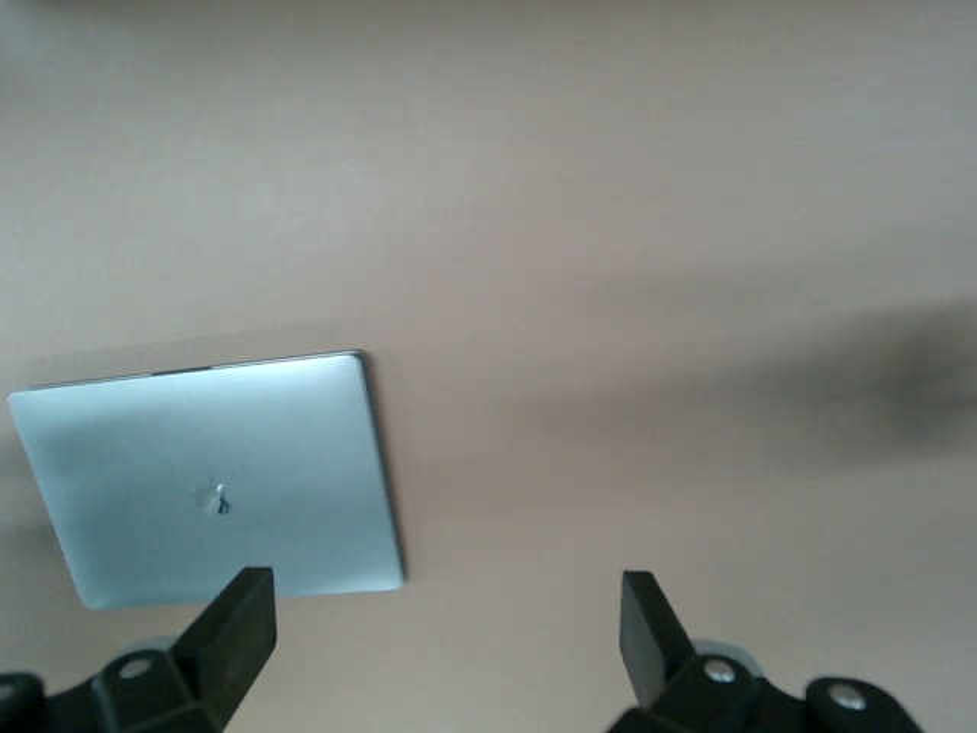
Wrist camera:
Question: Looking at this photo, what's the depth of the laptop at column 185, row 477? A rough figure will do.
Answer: 499 mm

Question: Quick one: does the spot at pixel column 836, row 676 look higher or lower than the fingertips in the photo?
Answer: lower

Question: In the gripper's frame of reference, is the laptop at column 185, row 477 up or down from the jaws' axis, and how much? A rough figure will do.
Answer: down by 71 mm

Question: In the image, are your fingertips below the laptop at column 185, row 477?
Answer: yes

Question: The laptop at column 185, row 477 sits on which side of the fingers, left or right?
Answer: left

